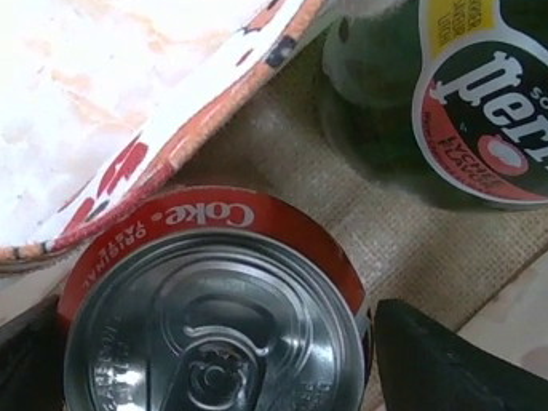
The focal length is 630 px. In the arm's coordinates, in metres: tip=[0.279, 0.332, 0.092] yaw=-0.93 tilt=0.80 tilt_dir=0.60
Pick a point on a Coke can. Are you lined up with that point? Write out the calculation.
Coke can: at (211, 371)
Spot straight below the gripper: (227, 309)
Error right in the picture ≈ -0.004 m
Error up in the picture ≈ -0.004 m
Picture right, in the arm's axes = (cos(yaw), sin(yaw)) = (cos(-0.93), sin(-0.93)) = (0.598, -0.802)
Picture up, in the arm's axes = (-sin(yaw), cos(yaw)) = (0.802, 0.598)
Move = error right · picture right + error up · picture up = -0.004 · (0.598, -0.802) + (-0.004) · (0.802, 0.598) = (-0.006, 0.001) m
Goal = tip + move = (0.279, 0.332) + (-0.006, 0.001) = (0.273, 0.333) m
Distance to move = √((-0.006)² + 0.001²) = 0.006 m
Lined up (within 0.02 m)? 0.006 < 0.02, so yes
